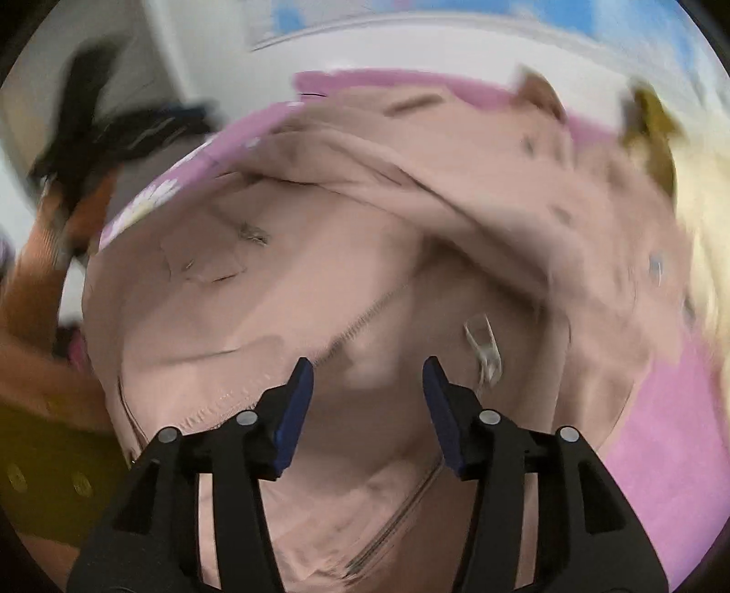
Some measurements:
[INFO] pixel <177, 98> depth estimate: 85.9 cm
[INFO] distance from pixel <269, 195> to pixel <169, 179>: 33.6 cm
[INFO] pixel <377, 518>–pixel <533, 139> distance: 30.7 cm
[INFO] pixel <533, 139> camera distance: 19.5 cm
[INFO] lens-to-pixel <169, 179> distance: 37.3 cm
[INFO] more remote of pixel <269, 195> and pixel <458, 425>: pixel <269, 195>
